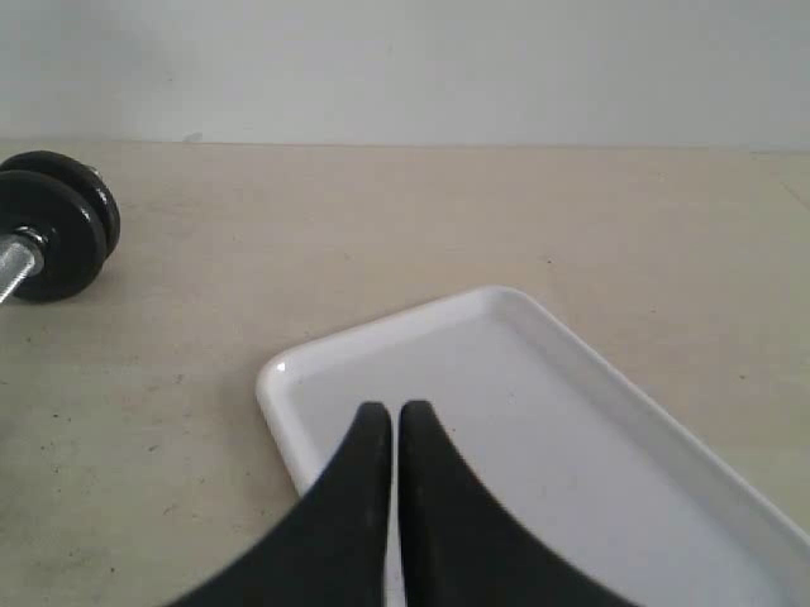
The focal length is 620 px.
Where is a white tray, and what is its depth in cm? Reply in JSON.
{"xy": [575, 449], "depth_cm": 33.8}
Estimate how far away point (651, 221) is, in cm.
53.6
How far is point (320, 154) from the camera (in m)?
0.640
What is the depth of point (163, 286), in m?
0.455
